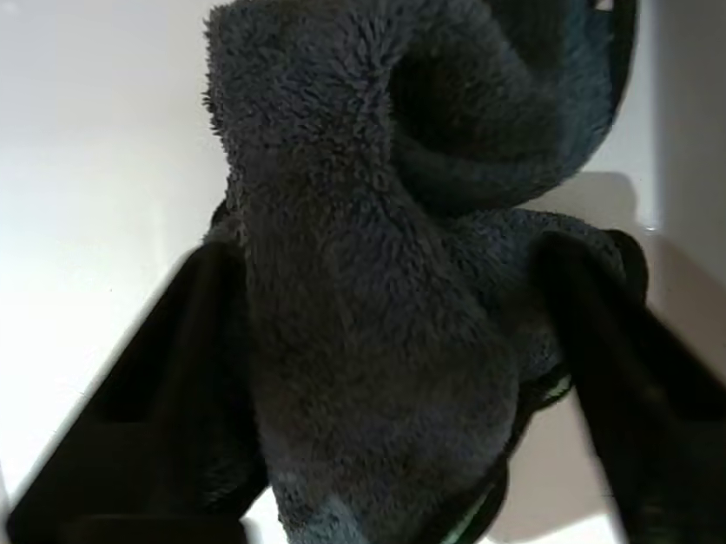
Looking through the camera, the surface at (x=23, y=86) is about 19 cm away.
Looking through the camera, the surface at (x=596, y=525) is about 20 cm away.
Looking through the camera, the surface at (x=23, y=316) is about 20 cm away.
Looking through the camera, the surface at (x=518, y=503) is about 20 cm away.
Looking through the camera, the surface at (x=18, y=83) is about 19 cm away.
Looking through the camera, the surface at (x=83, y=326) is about 20 cm away.
